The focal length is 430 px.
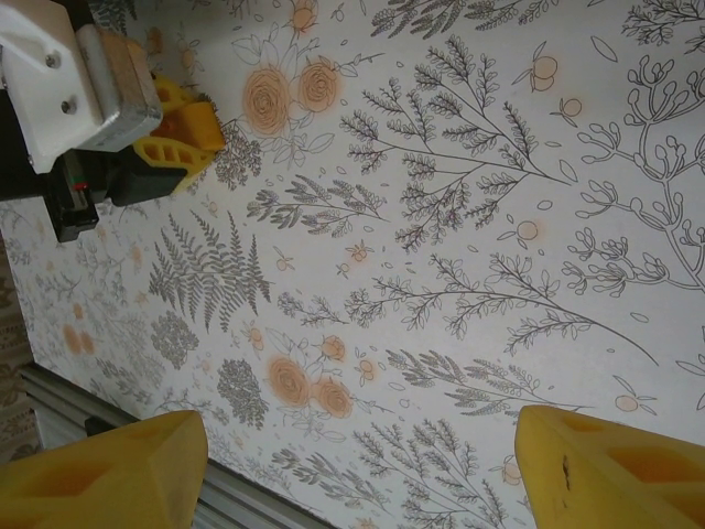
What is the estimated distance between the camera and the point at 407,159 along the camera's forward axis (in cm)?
22.3

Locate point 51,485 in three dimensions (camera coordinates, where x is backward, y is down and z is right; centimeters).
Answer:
(-6.7, 3.5, -4.8)

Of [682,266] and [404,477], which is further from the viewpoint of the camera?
[404,477]

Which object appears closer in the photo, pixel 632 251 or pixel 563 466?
pixel 563 466

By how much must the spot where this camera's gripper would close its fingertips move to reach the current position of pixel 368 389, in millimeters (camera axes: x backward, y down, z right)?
(-183, 45, 7)

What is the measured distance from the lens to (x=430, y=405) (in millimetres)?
252

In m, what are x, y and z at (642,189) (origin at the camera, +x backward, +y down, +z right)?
(-0.170, -0.030, 0.115)

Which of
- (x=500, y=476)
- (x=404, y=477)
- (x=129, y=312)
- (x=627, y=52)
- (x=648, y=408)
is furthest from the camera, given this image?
(x=129, y=312)

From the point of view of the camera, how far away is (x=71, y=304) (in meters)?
0.498

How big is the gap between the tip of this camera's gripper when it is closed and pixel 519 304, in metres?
0.141

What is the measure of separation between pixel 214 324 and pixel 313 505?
0.164 meters

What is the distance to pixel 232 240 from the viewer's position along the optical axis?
313mm

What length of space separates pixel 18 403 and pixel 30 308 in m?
0.207

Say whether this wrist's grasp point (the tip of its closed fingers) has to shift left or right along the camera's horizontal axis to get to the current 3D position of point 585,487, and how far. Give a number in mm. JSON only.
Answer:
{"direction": "right", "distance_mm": 35}

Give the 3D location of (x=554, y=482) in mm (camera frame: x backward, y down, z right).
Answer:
(-78, 40, 36)

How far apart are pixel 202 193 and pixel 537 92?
0.237 meters

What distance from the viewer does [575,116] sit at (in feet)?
0.581

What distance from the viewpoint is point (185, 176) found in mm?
275

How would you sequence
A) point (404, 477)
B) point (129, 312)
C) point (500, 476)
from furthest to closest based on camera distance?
point (129, 312)
point (404, 477)
point (500, 476)

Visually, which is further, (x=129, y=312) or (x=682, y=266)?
(x=129, y=312)

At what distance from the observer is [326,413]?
303 mm

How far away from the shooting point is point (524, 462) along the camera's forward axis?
0.091 meters

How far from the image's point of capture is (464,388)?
23.7cm

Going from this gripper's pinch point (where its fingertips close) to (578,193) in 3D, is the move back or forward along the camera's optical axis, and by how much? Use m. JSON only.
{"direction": "forward", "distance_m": 0.090}

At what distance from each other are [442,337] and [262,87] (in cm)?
18.5

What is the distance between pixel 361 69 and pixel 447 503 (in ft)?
0.845

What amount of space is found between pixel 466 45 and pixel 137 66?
0.484 ft
